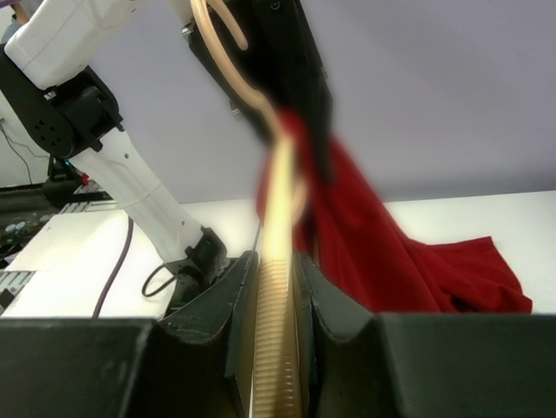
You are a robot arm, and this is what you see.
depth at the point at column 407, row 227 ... 68.7cm.
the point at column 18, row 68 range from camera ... 36.4cm.
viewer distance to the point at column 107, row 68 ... 69.2cm.
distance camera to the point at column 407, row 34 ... 58.5cm.
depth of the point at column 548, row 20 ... 54.6cm.
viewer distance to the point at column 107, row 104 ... 41.9cm.
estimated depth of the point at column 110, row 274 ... 73.8cm.
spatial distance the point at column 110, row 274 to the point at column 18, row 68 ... 47.0cm.
